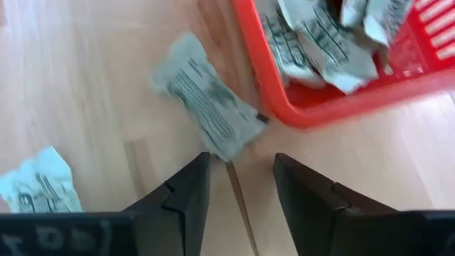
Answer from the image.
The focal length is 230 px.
lateral/vertical alignment correction for the red basket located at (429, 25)
87mm to the right, then 63mm up
How much does the wrist need to advance for the fingertips to be even with the red basket?
24mm
